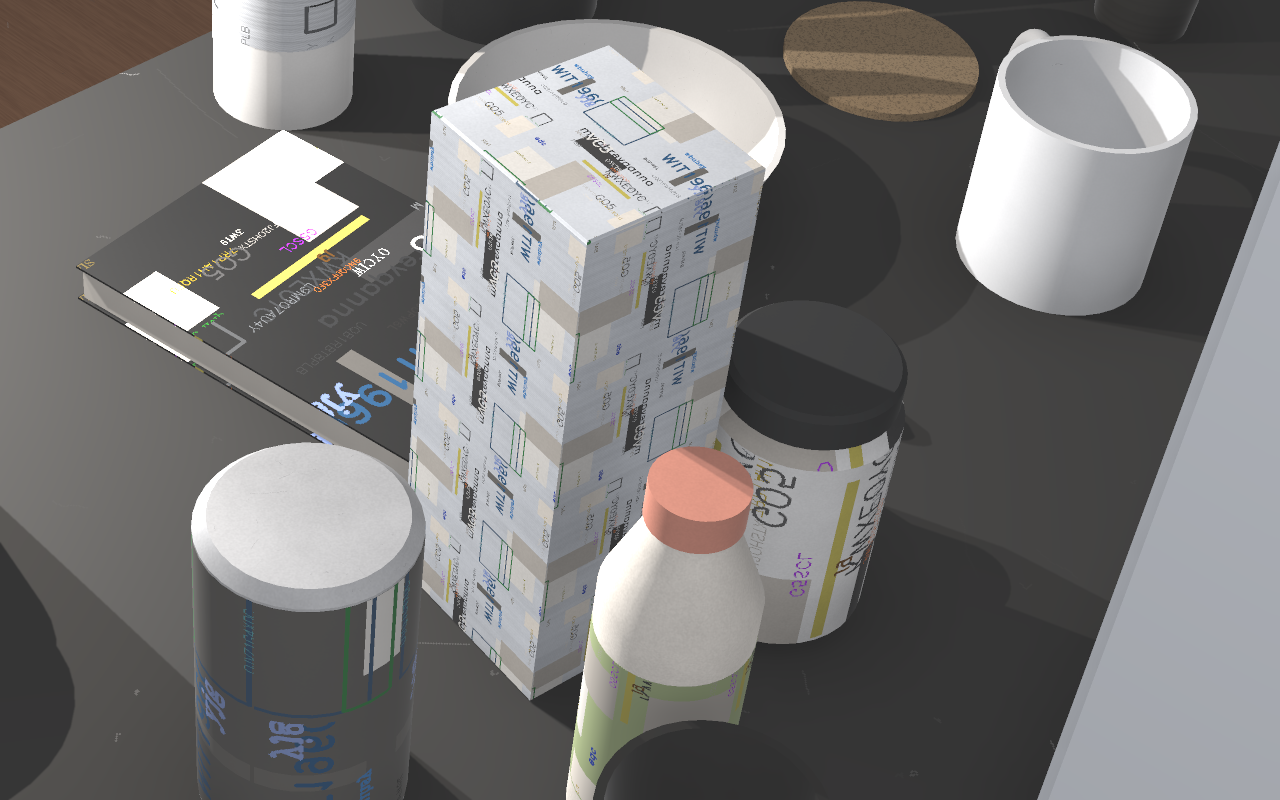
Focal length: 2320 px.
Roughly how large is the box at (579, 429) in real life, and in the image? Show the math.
Actual size ≈ 21.4 cm
Edges: (563, 681), (604, 47)
Size in pixels = √((604 − 563)² + (681 − 47)²) = 635 px
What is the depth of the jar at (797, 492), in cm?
80.3
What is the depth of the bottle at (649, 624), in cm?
68.1
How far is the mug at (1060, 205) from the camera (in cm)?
96.5
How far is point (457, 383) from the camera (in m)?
0.730
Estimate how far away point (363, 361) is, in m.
0.863
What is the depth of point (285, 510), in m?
0.657
